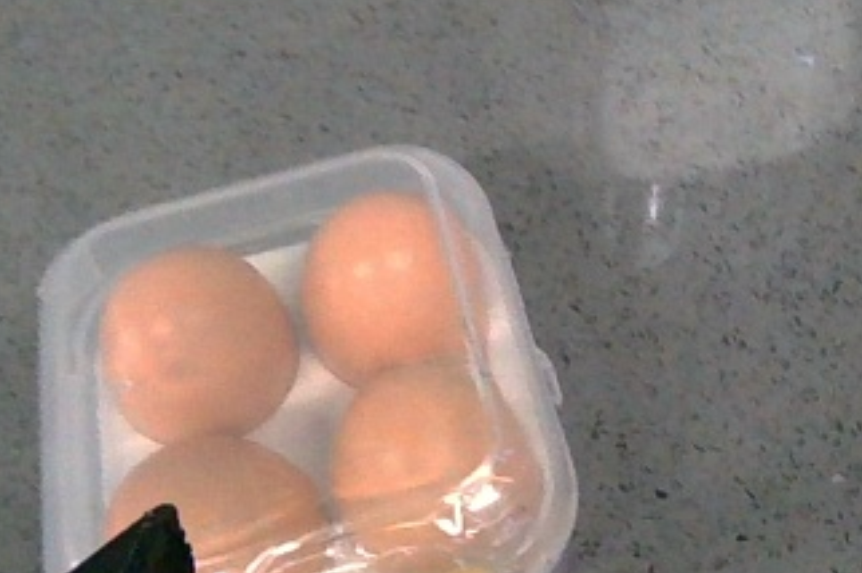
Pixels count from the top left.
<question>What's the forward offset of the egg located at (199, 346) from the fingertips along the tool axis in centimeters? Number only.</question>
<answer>10.8</answer>
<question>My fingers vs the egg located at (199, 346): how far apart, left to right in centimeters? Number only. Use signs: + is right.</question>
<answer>-7.4</answer>
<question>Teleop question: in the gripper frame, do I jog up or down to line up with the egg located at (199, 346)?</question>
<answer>down</answer>
